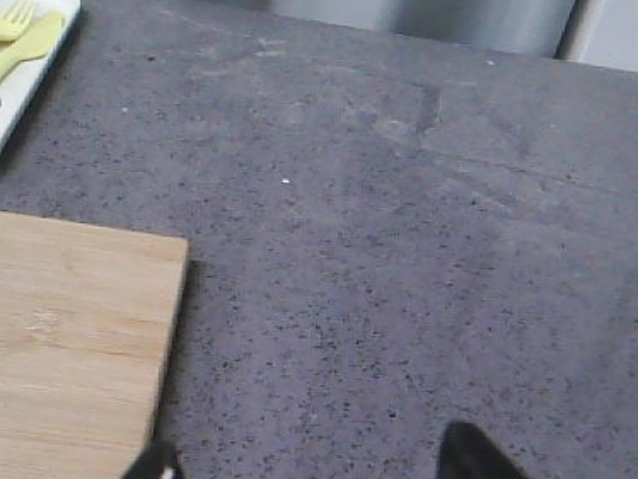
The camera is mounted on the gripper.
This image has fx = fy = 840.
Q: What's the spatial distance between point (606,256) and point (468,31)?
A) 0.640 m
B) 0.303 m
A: B)
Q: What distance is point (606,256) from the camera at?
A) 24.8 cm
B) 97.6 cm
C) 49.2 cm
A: C)
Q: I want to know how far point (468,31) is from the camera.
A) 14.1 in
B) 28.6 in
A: B)
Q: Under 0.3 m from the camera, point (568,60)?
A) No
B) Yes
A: A)
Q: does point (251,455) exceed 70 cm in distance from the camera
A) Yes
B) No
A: B)
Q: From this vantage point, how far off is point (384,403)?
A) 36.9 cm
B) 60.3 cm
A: A)
